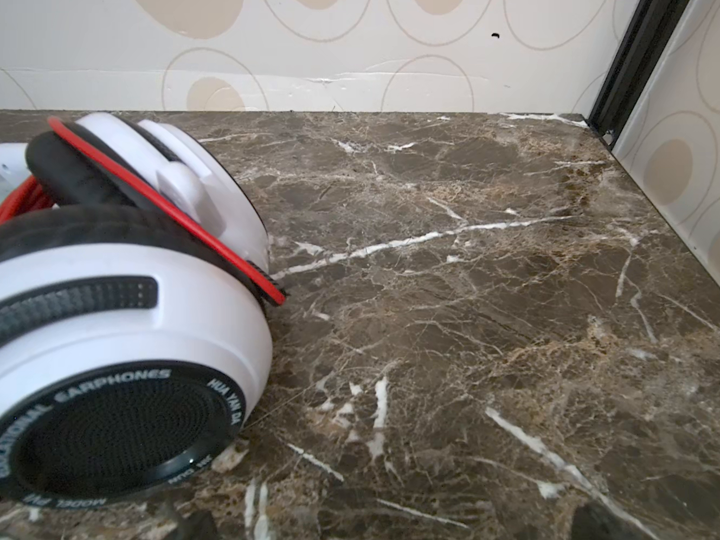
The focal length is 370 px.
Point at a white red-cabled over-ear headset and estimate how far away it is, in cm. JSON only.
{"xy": [75, 360], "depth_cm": 9.3}
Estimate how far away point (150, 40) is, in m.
0.34
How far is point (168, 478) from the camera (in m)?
0.14
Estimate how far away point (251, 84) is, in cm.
37.1
